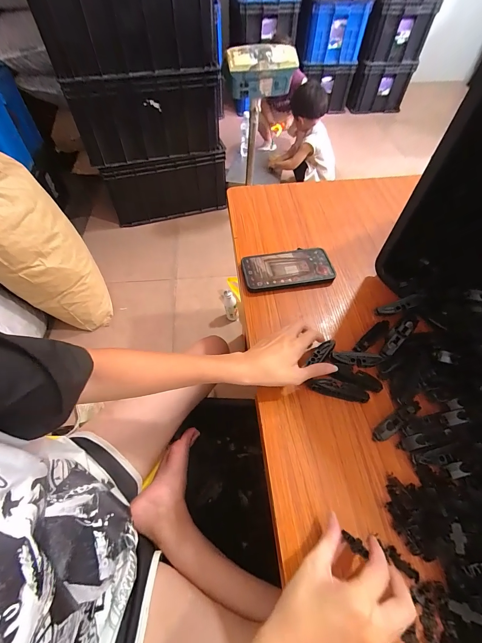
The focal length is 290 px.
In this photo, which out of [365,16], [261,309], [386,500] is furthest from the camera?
[365,16]

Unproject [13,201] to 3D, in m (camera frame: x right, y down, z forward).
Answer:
(-0.675, -0.354, 0.861)

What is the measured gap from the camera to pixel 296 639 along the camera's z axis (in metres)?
0.219

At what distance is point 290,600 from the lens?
0.238m

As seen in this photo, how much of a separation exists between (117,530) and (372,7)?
290.8 centimetres

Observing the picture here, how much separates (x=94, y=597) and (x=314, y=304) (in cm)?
51.9

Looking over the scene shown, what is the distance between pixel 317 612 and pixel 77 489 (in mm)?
355

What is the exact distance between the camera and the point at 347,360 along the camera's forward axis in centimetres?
41.6

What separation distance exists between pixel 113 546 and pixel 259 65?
1405 mm

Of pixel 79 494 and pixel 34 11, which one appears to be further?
pixel 34 11

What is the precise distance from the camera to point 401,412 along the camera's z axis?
1.208ft

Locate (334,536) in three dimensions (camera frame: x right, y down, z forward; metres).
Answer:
(0.093, 0.215, 0.280)

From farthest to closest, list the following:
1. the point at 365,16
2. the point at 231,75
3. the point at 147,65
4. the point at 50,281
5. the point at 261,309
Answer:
the point at 365,16, the point at 147,65, the point at 231,75, the point at 50,281, the point at 261,309

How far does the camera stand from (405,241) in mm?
507

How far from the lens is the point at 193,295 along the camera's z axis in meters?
1.364

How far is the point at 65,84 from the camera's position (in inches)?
43.67

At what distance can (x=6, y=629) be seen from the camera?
0.668 ft

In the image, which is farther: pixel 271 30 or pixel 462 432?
pixel 271 30

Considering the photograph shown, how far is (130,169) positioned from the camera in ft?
4.470

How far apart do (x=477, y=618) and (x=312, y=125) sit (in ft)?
5.897

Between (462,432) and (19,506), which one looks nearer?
(19,506)

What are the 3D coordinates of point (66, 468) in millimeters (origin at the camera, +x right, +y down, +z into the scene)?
(-260, 220, 420)

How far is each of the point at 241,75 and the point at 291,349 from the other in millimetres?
1197
